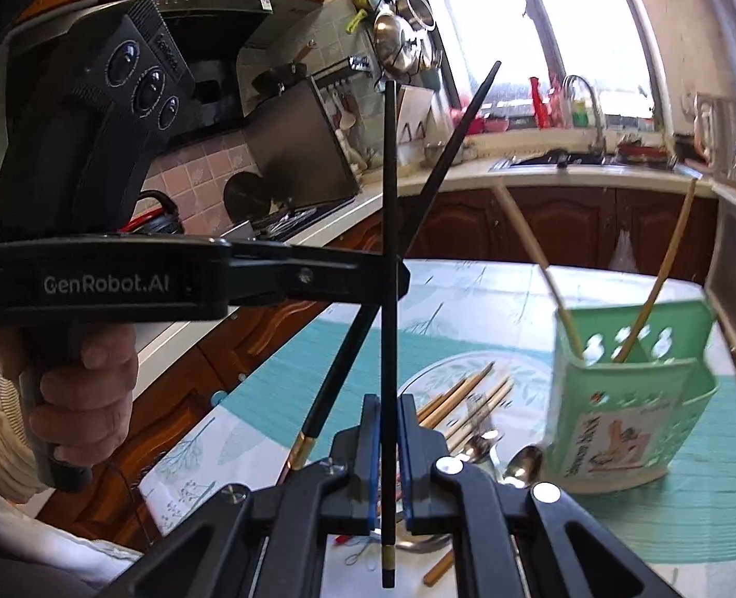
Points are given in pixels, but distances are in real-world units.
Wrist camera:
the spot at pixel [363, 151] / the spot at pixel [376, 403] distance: 124.9 cm
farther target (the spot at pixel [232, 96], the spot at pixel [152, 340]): The spot at pixel [232, 96]
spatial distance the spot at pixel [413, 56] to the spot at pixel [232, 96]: 72.5 cm
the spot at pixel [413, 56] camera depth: 100.2 cm
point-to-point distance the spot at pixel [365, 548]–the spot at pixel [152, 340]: 47.5 cm
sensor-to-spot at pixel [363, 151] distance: 119.0 cm
